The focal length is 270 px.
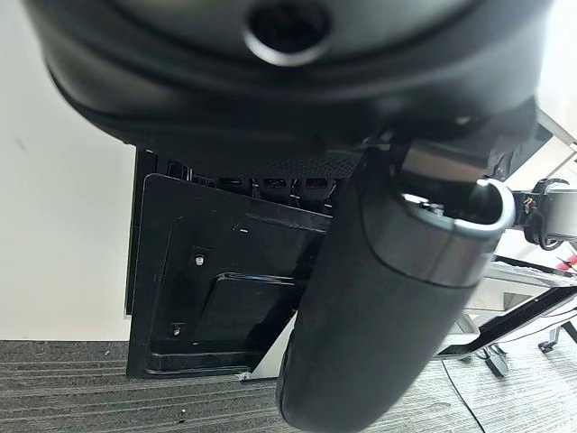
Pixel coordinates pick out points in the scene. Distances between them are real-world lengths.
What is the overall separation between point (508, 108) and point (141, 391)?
70.7 cm

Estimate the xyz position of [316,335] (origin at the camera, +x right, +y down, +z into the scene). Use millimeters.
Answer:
(4, 31, 79)

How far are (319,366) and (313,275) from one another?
0.027 m

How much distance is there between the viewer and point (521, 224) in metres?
0.324

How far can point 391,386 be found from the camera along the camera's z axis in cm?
7.6

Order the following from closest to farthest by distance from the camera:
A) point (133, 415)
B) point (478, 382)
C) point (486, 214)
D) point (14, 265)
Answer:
point (486, 214) < point (14, 265) < point (133, 415) < point (478, 382)

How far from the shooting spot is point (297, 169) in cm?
7.7

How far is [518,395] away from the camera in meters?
0.986

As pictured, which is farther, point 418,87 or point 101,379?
point 101,379

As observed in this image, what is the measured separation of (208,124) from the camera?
58 mm

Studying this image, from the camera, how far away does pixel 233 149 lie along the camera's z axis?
6.8 cm

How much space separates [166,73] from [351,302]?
0.064 m

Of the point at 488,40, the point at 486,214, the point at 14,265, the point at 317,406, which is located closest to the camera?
the point at 488,40

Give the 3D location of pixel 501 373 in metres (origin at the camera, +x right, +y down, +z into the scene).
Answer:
(0.752, 0.546, 1.024)

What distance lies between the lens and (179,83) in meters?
0.051

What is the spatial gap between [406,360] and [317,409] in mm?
34

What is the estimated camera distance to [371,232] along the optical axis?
6.2 centimetres

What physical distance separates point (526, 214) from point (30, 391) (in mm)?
832

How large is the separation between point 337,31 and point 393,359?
0.074m

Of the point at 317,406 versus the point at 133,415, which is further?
the point at 133,415

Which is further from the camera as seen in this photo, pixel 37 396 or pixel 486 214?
pixel 37 396

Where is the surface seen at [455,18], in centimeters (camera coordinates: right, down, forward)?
(2.3, -3.2, 4.1)

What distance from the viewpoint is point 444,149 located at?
2.29 inches
